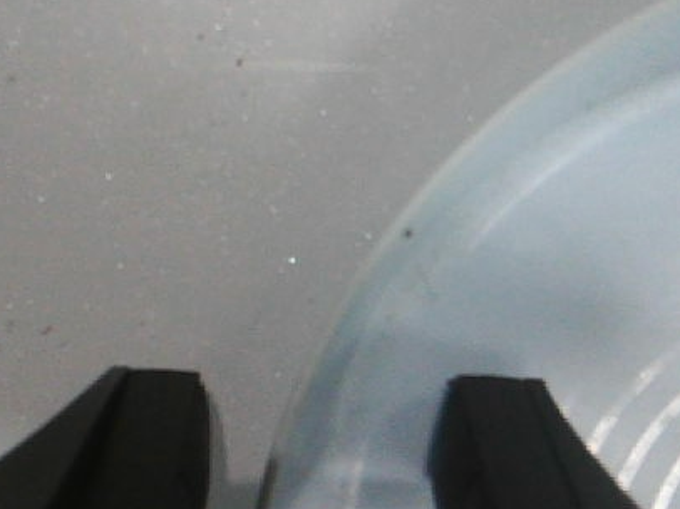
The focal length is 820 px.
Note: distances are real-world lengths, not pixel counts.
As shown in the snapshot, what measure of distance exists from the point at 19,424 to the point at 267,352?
1.52 inches

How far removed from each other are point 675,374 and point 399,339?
43 mm

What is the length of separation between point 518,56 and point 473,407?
0.050 m

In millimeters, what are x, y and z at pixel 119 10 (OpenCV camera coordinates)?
(-31, -34, 115)

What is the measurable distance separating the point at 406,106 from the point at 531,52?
19 mm

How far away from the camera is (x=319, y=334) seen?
0.123 metres

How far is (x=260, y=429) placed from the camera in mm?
125

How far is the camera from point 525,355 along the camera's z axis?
0.403ft

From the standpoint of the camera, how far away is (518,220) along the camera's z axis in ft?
0.396

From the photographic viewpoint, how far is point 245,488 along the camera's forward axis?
0.126 m

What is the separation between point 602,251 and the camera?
0.122m

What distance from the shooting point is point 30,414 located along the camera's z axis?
0.124 meters

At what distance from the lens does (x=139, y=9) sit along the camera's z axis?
0.115m

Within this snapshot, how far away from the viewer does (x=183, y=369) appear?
0.123 meters

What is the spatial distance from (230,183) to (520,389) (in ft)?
0.165

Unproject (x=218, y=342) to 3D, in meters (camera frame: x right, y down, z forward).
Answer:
(-0.018, 0.013, 0.123)

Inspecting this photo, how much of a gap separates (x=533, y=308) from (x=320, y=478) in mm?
41

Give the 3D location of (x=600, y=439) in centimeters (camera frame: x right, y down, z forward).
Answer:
(4.0, 2.8, 12.6)
